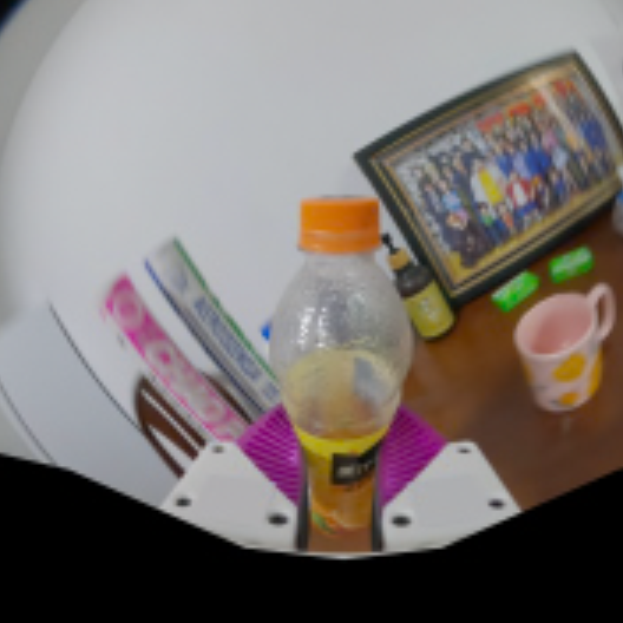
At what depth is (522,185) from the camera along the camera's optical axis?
0.447m

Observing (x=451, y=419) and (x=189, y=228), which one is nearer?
(x=451, y=419)

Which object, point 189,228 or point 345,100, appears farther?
point 189,228

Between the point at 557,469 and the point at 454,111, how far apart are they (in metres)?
0.582

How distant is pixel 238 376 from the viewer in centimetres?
45.6

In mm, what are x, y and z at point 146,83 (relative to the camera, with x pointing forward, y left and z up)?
(559, 471, 582)

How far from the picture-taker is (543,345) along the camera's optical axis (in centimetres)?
28.5

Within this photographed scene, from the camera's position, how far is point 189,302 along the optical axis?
0.433m

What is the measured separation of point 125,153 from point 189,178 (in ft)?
0.816

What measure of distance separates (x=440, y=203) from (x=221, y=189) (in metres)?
0.481

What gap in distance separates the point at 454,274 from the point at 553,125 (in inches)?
15.45

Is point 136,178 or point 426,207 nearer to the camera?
point 426,207

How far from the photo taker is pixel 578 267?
356mm

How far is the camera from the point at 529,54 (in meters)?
0.372

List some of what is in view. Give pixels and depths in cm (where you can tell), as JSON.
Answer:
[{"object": "wooden table", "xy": [479, 415], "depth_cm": 33.2}, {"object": "plastic bottle", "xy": [338, 362]}, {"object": "pink mug", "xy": [564, 345]}]

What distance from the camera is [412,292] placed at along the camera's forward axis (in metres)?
0.484

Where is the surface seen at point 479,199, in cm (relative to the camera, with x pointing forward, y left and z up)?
(48.4, -30.9, 20.2)

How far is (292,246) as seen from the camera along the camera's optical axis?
26.98 inches
